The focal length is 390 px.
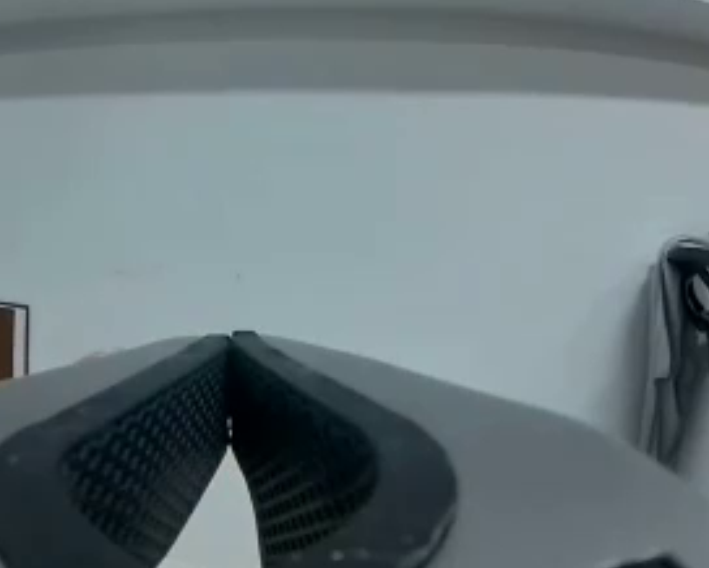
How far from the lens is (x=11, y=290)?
18.50 inches

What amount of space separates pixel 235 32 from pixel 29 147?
1.273 ft

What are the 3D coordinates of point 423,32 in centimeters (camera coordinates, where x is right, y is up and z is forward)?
(13.7, 39.7, 57.7)

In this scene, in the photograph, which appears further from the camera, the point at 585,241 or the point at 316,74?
the point at 585,241

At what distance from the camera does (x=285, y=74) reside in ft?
1.74

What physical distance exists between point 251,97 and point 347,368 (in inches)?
20.90

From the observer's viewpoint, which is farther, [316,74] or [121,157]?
[316,74]

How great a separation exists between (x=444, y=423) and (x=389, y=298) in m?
0.52

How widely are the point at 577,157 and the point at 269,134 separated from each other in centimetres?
52.8

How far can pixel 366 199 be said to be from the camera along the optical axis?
57.8 centimetres

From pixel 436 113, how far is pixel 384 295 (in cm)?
28.8

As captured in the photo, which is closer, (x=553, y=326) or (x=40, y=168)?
(x=40, y=168)

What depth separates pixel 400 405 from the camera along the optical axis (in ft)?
0.28

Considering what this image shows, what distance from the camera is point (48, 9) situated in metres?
0.38

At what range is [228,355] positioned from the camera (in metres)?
0.11

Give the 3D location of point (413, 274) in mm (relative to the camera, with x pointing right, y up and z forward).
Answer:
(85, 12, 605)

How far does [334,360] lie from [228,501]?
0.49 meters

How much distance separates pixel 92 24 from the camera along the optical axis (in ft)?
1.45

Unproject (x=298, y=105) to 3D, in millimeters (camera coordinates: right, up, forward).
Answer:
(-74, 259, 541)

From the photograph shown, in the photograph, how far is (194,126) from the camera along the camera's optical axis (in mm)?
507

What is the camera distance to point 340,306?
1.918ft
